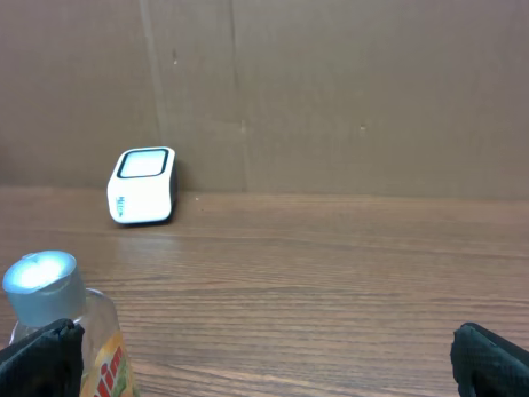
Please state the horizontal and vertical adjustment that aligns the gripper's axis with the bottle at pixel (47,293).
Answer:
0.104 metres to the left, 0.036 metres down
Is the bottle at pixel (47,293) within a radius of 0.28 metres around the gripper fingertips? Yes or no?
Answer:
yes
